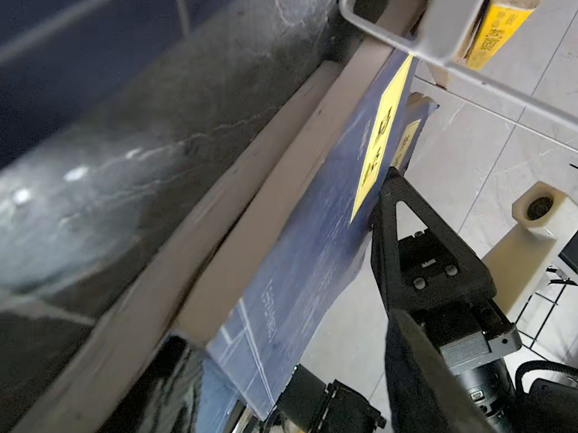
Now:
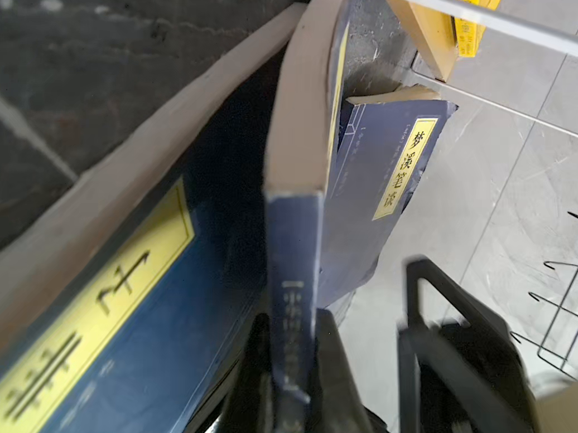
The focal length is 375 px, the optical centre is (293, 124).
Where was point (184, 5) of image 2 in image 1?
[220, 109]
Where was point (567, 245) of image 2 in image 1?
hidden
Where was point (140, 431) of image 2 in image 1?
out of view
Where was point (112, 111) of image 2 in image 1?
[139, 243]
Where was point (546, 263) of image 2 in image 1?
hidden
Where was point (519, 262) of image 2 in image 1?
hidden
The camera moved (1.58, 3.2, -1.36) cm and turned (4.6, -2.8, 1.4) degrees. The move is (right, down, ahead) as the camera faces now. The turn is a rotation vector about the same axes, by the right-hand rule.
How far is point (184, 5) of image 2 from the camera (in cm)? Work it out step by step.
Match in image 1: (220, 109)
Lens distortion: small, but non-square pixels can throw off triangulation
Estimated depth ≈ 9.5 cm
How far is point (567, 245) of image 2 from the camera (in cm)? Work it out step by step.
Match in image 1: hidden, so can't triangulate
Estimated depth ≈ 67.7 cm
